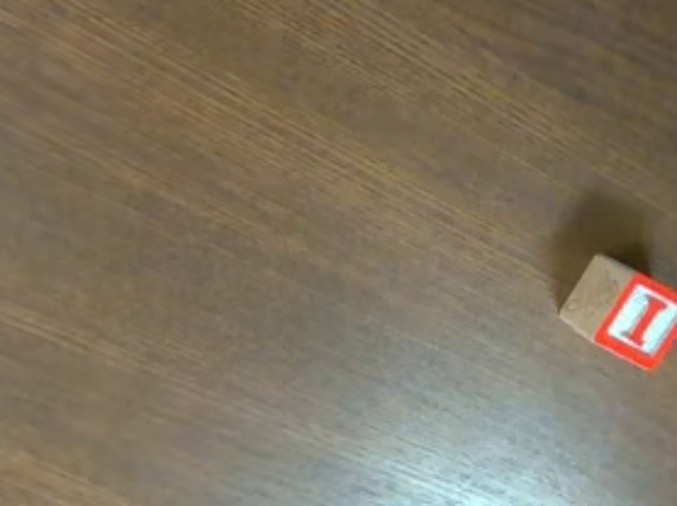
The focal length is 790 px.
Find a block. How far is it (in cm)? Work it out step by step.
Position in the image: (627, 310)
Endpoints: (577, 282), (675, 341)
Apparent size = sqrt((675 - 577)^2 + (341 - 282)^2) = 114 px
True size ≈ 4.2 cm
Distance from the camera = focal length * true size / apparent size = 790 * 4.2 / 114 = 29.1 cm
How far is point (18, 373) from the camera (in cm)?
30.9
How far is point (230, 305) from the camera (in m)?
0.31
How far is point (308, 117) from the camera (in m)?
0.29
